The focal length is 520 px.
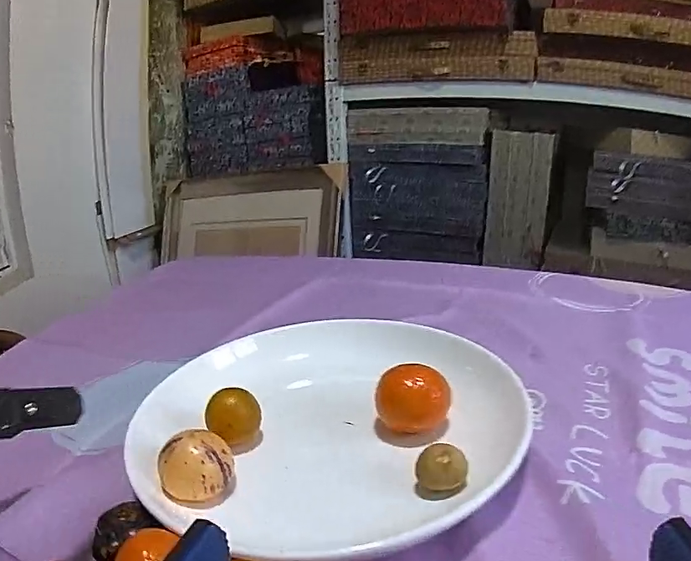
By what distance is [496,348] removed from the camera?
442 millimetres

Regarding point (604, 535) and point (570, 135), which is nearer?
point (604, 535)

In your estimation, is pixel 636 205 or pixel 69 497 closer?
pixel 69 497

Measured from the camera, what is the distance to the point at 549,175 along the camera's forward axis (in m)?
1.259

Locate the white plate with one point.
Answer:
(313, 543)

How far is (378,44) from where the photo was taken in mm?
1293

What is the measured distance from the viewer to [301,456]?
12.02 inches

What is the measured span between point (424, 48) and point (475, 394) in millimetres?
1146

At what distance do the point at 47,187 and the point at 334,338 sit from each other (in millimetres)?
1310

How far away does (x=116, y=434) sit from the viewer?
0.366m

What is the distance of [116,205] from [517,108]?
123.6cm

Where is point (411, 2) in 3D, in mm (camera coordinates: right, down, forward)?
(129, -705, 1149)

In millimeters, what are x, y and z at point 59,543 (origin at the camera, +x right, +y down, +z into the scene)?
(-185, 146, 251)

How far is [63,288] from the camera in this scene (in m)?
1.405

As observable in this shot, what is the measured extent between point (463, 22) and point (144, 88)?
1.036 meters

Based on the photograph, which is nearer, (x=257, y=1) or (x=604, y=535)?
(x=604, y=535)

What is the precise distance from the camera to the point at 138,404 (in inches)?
16.06

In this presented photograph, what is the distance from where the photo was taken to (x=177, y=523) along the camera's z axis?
0.706ft
